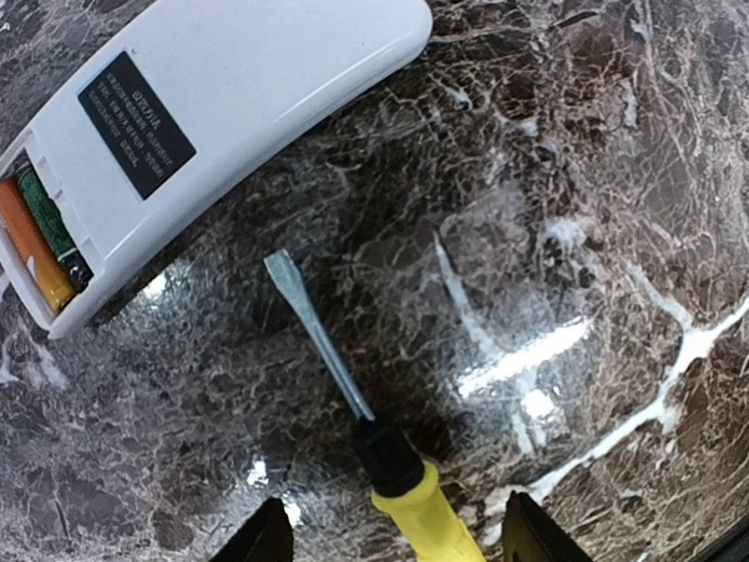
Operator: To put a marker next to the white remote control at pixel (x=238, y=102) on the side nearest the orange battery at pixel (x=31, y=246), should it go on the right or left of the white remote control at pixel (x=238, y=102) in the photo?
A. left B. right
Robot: A
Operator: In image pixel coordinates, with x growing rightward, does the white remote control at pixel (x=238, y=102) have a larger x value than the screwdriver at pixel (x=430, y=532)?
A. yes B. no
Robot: B
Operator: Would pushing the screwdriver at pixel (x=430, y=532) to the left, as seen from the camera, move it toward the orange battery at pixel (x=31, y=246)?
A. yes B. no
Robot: A
